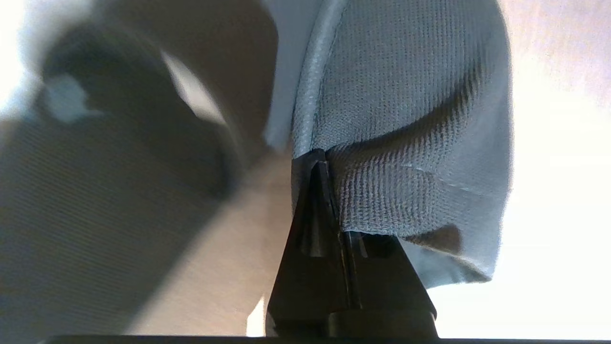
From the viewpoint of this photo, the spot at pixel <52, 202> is 12.2 cm away.
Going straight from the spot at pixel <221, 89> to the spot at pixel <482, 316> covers 23.9 cm.
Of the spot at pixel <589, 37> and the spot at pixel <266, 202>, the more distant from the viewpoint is the spot at pixel <589, 37>.
